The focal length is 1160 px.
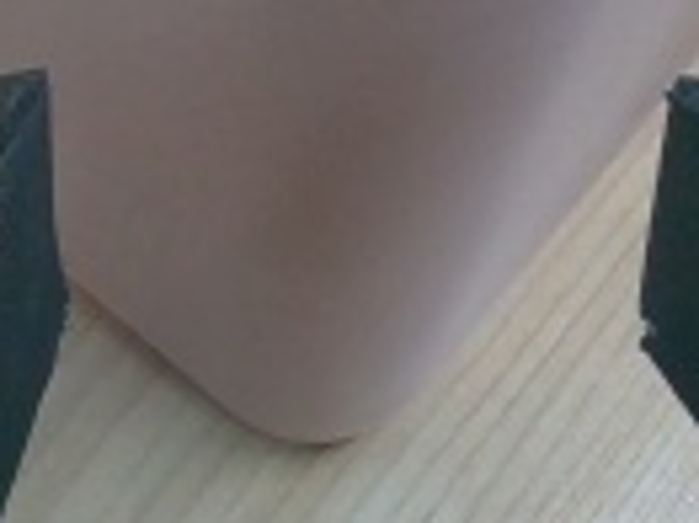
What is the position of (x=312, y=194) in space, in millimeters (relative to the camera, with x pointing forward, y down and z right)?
(131, -8, -4)

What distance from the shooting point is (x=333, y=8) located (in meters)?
0.10

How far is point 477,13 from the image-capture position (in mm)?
103

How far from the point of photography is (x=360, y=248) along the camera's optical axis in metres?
0.14

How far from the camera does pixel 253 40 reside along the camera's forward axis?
114 millimetres

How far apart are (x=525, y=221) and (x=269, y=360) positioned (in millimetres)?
44

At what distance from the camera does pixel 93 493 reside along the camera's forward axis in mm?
190

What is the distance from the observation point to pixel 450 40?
0.348 feet

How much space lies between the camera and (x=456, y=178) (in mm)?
129

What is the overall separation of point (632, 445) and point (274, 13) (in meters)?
0.13

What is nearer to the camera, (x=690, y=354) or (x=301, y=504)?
(x=690, y=354)

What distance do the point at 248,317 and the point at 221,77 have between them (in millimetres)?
52

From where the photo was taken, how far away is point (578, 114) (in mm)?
148

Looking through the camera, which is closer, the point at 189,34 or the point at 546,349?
the point at 189,34

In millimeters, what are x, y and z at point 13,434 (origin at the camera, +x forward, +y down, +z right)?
(90, 13, -26)

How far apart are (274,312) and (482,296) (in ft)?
0.16

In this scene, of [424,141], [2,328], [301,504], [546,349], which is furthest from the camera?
[546,349]

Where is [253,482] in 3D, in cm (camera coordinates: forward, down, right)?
(19.5, 3.6, -1.6)

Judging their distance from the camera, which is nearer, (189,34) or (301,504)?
(189,34)

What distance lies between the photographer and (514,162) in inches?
5.28

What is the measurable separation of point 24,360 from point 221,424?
10.9 centimetres

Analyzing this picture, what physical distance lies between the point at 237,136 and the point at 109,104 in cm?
1.9

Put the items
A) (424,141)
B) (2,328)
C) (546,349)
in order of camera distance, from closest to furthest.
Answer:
1. (2,328)
2. (424,141)
3. (546,349)
